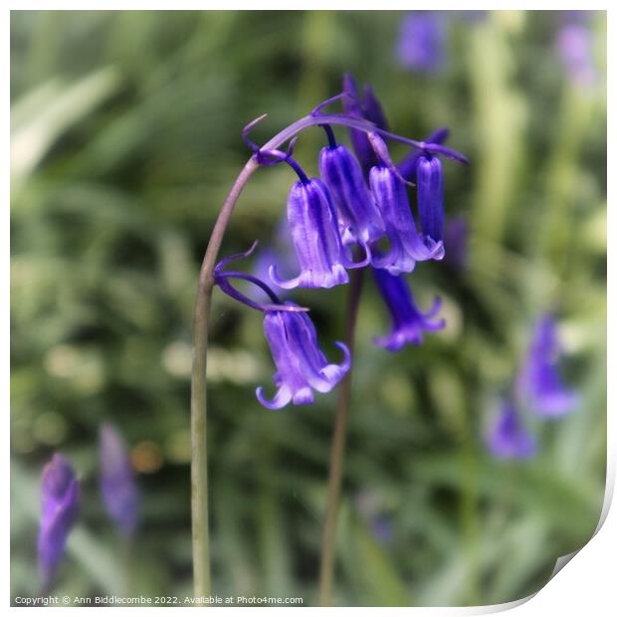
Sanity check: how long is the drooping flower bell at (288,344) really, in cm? Probably 2.7 cm.
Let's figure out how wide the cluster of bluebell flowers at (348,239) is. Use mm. Around 41 mm, I'd say.
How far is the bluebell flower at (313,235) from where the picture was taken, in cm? 22.8 cm from the camera.
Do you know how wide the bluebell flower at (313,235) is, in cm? About 1.2 cm, judging by the image.
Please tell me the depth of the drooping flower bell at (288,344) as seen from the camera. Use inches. I'd say 9.2 in.
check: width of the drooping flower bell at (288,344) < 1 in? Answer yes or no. yes
